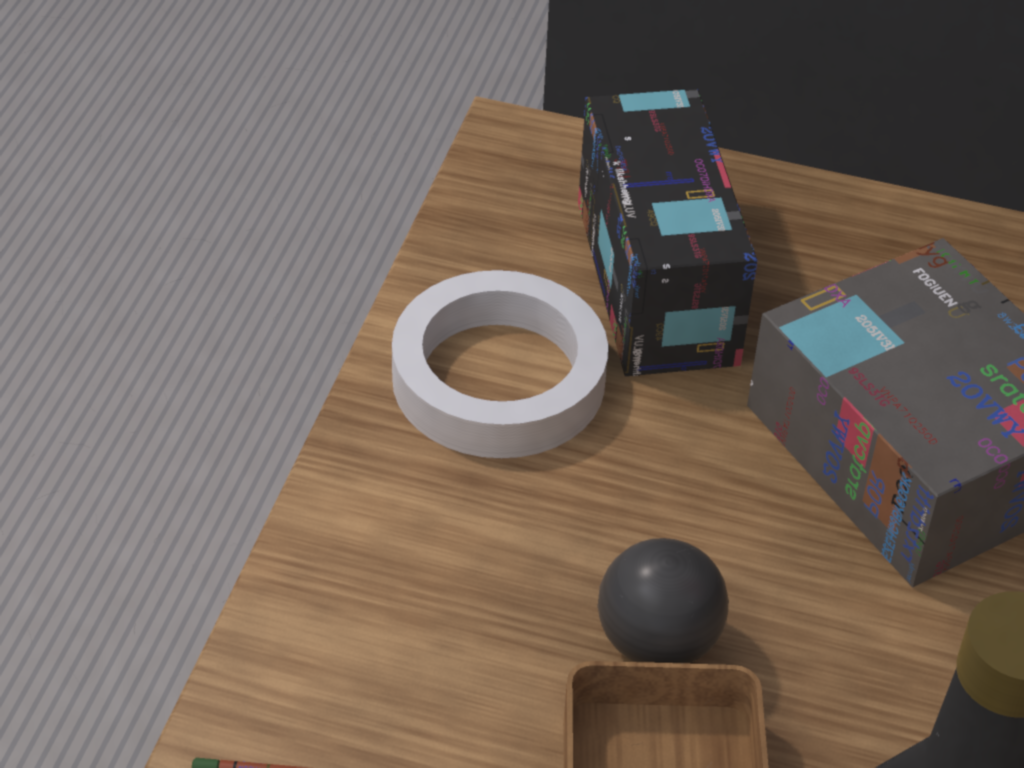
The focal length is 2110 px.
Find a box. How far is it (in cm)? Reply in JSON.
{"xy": [665, 233], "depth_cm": 101.5}
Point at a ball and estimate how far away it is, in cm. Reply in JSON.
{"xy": [663, 602], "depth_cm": 88.9}
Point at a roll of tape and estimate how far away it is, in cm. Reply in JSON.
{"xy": [498, 418], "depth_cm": 99.5}
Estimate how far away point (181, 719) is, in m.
0.901
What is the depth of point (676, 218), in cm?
102.2
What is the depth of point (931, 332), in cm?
98.6
